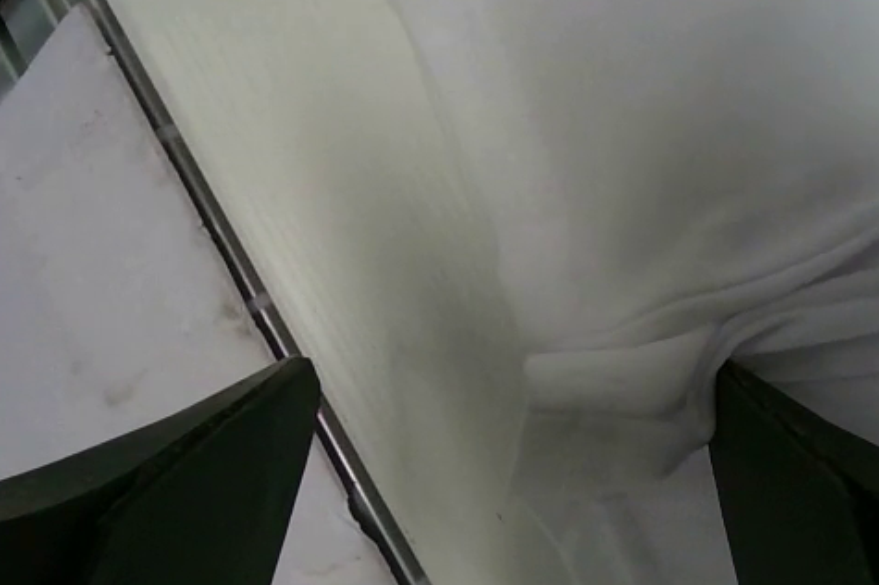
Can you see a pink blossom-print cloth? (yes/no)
no
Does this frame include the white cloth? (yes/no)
yes
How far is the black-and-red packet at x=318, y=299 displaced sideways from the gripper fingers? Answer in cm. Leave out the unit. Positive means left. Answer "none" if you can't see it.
none
